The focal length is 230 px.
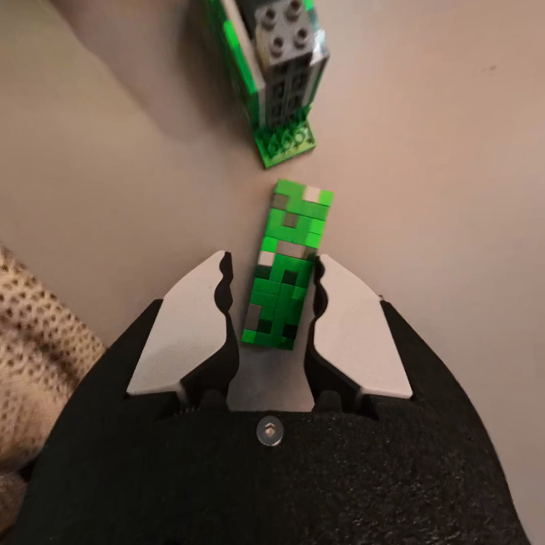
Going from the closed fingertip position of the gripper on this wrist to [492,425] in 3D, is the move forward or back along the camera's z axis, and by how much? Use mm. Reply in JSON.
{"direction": "forward", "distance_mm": 36}

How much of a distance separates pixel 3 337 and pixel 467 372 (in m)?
0.311

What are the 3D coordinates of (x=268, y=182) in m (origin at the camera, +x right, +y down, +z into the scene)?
(-0.002, -0.055, 0.140)

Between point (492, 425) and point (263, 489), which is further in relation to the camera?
point (492, 425)

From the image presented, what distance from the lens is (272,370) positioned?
16.2 centimetres

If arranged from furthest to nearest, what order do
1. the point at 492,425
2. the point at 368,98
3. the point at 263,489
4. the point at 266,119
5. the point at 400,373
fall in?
the point at 492,425 > the point at 368,98 > the point at 266,119 > the point at 400,373 > the point at 263,489

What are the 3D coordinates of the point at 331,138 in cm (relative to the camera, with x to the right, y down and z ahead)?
(3.5, -8.0, 13.7)

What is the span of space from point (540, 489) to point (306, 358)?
11.36 inches

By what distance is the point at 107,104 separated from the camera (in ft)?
0.416

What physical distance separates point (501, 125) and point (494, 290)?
0.348ft

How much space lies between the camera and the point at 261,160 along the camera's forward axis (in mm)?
137

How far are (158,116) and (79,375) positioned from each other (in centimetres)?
18.1

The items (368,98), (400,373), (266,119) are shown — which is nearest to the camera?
(400,373)

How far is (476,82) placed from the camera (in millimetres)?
136

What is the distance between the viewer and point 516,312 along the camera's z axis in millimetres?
164

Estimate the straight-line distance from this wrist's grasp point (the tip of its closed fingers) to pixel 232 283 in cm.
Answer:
3.2

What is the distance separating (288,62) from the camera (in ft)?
0.255

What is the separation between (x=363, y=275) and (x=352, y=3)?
15.3cm

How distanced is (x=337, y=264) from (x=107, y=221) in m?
0.137

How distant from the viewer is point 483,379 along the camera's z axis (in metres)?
0.172

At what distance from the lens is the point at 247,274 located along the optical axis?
14.9cm

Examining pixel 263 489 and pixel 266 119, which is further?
pixel 266 119

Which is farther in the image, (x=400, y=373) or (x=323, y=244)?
(x=323, y=244)

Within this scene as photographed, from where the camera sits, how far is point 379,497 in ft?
0.134

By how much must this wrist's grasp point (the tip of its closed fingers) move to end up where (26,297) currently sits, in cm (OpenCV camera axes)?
(-15.8, 2.6, 0.3)

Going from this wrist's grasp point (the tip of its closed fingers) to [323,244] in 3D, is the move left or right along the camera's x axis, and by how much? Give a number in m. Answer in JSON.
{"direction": "right", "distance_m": 0.033}

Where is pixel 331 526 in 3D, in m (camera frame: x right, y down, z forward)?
(0.010, 0.042, 0.038)
